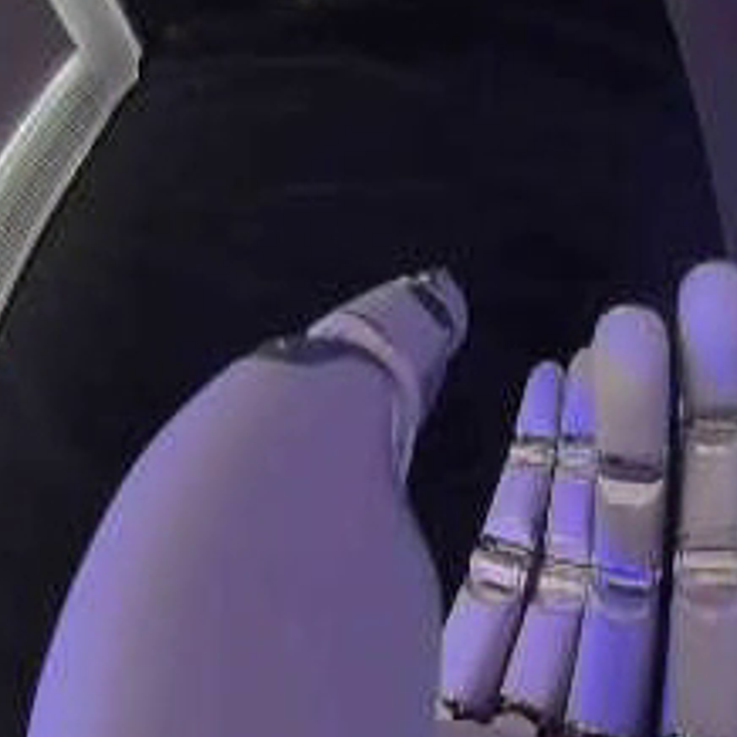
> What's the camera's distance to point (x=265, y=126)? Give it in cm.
It's 84.4 centimeters away.
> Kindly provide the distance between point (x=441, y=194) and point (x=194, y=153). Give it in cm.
Looks like 56.6 centimeters.
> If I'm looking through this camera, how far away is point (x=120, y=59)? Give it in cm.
128.2 centimeters from the camera.
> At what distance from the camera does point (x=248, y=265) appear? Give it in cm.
70.6 centimeters or so.
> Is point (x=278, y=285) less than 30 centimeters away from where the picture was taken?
no
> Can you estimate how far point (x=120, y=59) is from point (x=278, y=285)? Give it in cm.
About 116.8 centimeters, straight-line.
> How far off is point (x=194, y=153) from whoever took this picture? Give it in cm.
Estimated at 91.0 centimeters.
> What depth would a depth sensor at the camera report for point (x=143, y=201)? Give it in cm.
Point (x=143, y=201) sits about 91.9 centimeters away.
